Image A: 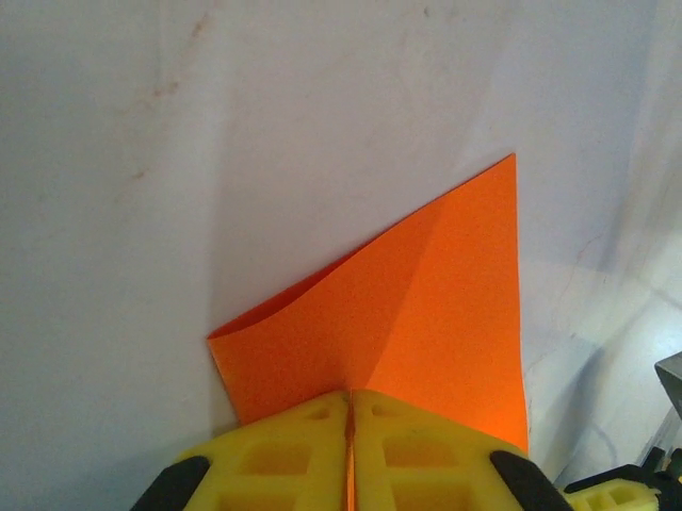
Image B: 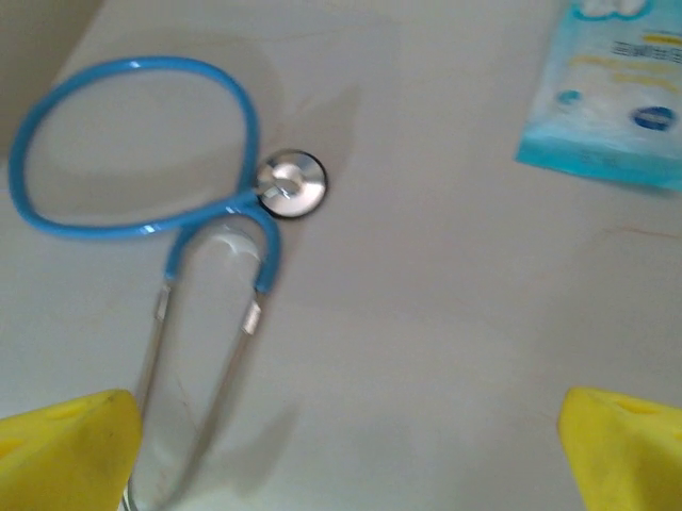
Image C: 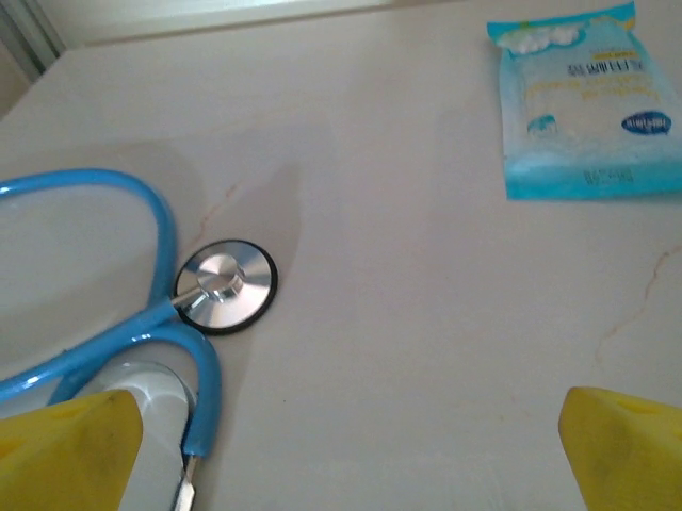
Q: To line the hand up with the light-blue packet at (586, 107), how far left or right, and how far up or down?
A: 13 cm right, 5 cm up
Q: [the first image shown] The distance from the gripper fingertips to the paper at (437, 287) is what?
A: 4 cm
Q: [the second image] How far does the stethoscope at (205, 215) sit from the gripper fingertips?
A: 19 cm
